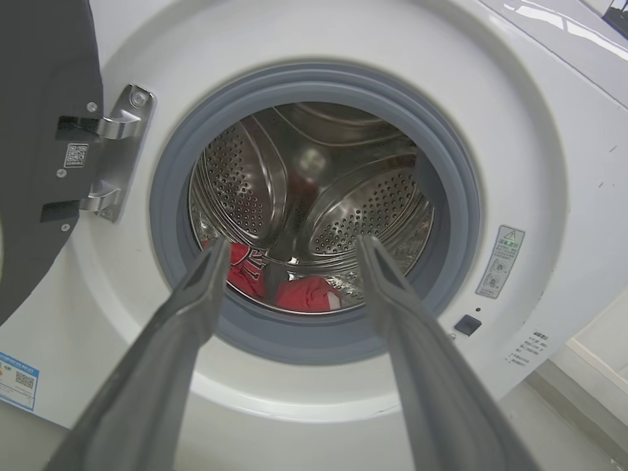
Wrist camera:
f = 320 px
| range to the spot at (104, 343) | 15.0 in. |
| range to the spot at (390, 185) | 28.4 in. |
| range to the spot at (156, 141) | 11.8 in. |
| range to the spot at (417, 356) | 2.6 in. |
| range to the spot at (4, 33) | 6.3 in. |
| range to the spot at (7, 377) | 16.6 in. |
